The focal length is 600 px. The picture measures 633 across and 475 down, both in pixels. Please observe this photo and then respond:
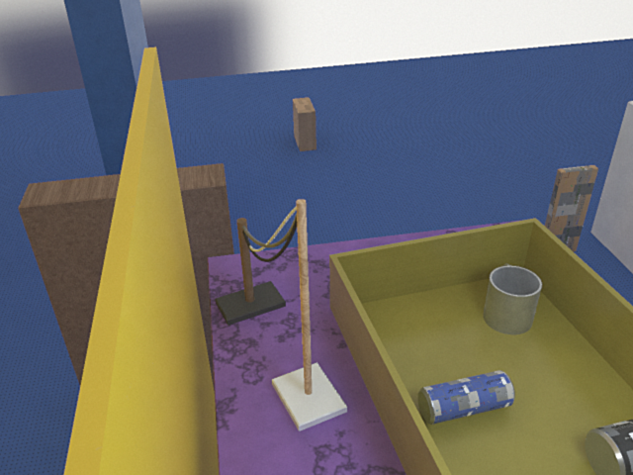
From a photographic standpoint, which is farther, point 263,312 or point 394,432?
point 263,312

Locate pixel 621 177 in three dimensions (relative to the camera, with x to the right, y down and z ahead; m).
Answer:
(1.319, -0.259, 2.674)

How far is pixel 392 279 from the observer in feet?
3.659

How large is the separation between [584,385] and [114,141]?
2.063 metres

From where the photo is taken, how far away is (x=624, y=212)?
268.2 cm

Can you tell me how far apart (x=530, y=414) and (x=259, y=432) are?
405 mm

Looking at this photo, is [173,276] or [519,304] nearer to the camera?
[173,276]

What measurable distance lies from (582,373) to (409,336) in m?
0.274

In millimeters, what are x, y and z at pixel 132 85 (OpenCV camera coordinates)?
(-731, -601, 2357)

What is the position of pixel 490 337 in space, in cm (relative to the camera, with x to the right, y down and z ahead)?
(29.7, 17.2, 104.8)

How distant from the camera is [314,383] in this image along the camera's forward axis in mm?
952

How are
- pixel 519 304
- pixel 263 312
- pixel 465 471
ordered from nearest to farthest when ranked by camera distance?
pixel 465 471
pixel 519 304
pixel 263 312

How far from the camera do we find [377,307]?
1118mm

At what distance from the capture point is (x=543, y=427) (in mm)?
895

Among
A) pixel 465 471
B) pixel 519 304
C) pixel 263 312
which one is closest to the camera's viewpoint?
pixel 465 471

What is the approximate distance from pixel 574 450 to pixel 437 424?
187mm

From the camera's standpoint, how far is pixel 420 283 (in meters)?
1.140

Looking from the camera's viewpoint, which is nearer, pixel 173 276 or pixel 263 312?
pixel 173 276

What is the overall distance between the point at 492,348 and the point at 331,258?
0.308m

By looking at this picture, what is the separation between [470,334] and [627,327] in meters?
0.239

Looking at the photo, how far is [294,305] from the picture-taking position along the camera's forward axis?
1131mm

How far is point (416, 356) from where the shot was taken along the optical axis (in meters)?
1.014

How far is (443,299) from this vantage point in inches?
44.65
